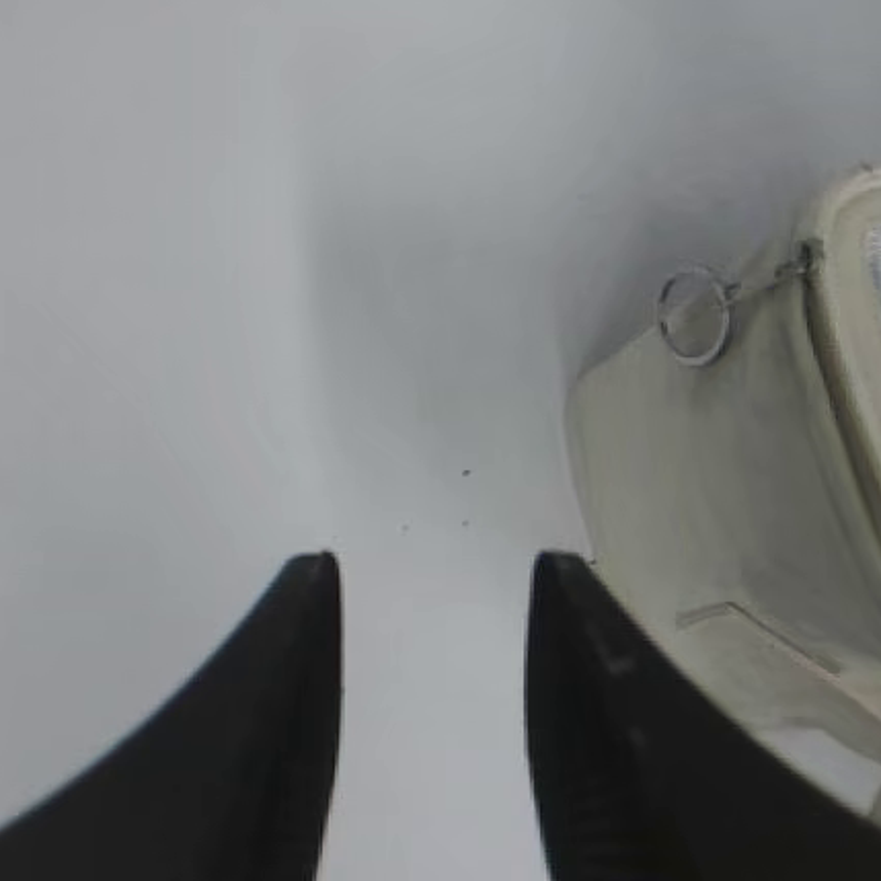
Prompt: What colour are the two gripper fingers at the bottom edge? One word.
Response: Black

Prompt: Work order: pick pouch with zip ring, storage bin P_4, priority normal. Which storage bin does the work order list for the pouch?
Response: Bin P_4

Prompt: Should the TCP slide left or right to align with the bag at (723,493)?
Response: Right.

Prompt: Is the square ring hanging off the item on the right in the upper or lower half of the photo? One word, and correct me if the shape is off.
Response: Round

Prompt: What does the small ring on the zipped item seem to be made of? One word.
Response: Metal

Prompt: Determine the axial distance between the fingertips and the bag at (723,493). No need to be exact.
Response: Around 144 millimeters.

